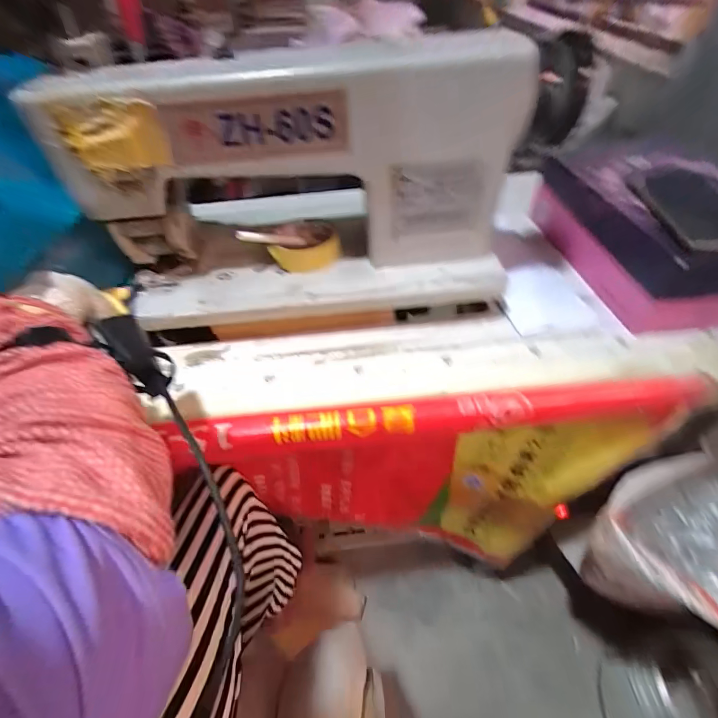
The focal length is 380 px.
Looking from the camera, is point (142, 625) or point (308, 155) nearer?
point (142, 625)

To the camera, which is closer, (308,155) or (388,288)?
(308,155)

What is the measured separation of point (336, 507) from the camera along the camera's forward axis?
27.76 inches

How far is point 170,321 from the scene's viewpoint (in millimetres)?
422

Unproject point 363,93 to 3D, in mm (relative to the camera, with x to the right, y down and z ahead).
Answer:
(3, -230, 330)

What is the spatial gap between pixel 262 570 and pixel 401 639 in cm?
47.2

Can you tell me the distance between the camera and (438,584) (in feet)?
3.004

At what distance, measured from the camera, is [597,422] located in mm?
447

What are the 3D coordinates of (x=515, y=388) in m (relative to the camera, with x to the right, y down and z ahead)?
(0.162, 0.031, 0.392)

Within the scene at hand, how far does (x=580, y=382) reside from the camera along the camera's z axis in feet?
1.293

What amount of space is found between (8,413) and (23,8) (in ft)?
1.149

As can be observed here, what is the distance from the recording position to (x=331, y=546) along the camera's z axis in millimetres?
986

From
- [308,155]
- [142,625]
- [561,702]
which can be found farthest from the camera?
[561,702]

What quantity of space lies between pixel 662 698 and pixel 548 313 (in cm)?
89.2

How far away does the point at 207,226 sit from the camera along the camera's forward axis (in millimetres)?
543

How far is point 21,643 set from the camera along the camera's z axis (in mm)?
107

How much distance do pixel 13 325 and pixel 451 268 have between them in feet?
1.335

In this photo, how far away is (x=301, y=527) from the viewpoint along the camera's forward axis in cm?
90.6

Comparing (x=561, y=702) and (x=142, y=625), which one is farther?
(x=561, y=702)

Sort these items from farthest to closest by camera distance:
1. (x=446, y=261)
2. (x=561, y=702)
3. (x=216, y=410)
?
(x=561, y=702), (x=446, y=261), (x=216, y=410)

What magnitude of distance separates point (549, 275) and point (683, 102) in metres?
0.773

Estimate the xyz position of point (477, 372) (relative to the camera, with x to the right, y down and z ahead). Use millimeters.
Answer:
(128, 15, 407)

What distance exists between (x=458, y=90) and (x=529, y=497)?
1.685 ft
